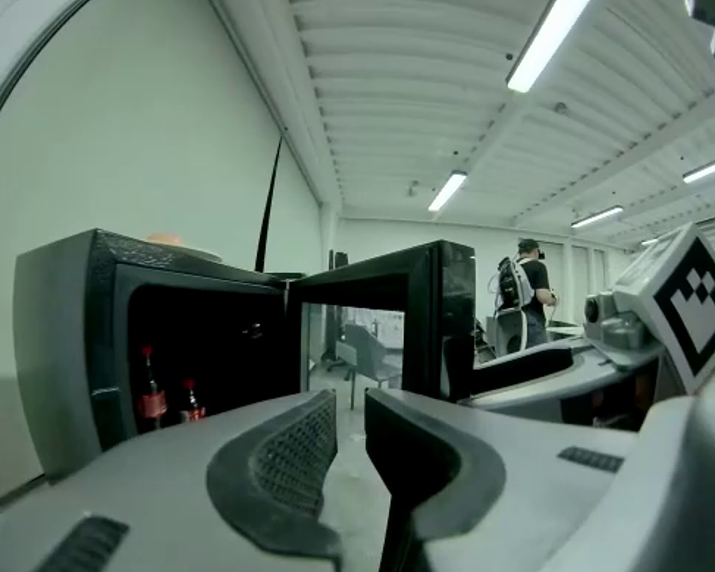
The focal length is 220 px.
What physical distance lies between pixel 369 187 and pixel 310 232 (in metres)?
1.392

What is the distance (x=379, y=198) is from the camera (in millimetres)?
4032

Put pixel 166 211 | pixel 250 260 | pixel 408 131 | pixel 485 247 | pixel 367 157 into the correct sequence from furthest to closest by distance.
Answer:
pixel 485 247
pixel 367 157
pixel 408 131
pixel 250 260
pixel 166 211

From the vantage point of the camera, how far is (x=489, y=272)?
14.117 ft

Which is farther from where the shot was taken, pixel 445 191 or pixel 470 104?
pixel 445 191

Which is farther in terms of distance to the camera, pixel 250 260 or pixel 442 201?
pixel 442 201

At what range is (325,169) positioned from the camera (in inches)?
108.36

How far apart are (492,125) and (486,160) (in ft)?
1.588

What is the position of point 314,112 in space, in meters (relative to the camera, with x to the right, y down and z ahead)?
(-0.422, -1.762, 1.869)

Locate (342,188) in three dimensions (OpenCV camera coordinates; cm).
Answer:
(-25.2, -171.3, 367.6)

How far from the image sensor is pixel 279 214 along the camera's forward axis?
198.6cm

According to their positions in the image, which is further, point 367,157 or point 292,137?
point 367,157

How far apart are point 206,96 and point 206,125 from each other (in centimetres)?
16.5

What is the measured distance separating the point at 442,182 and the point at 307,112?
237.2 centimetres

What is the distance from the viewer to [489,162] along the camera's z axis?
8.318 ft

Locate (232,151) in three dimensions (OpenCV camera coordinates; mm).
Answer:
(-793, -859, 1167)

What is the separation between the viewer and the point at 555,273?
422.2 cm

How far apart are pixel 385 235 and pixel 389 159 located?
182.8 centimetres

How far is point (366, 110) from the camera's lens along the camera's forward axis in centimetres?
191.6

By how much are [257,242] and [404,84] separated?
1.917m

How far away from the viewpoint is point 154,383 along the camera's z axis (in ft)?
0.955

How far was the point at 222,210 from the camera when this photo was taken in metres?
1.177

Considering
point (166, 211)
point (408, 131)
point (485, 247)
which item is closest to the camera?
point (166, 211)
